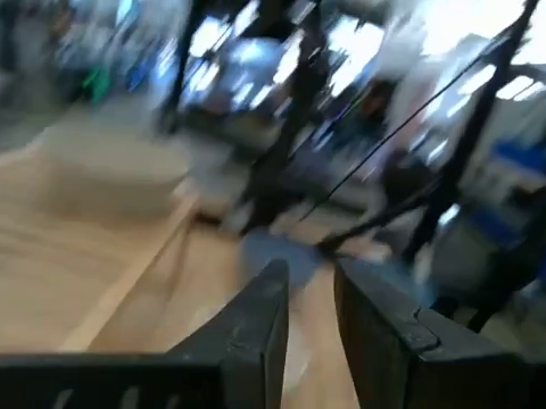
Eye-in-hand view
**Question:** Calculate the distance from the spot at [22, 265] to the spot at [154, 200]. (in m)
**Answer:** 0.147

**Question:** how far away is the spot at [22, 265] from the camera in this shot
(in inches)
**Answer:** 12.0

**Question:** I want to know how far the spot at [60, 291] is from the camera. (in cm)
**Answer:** 29.0

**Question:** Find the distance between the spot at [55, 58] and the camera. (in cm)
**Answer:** 385.1

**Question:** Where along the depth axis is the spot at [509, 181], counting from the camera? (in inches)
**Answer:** 121.6

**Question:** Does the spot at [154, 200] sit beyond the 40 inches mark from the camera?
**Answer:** No.

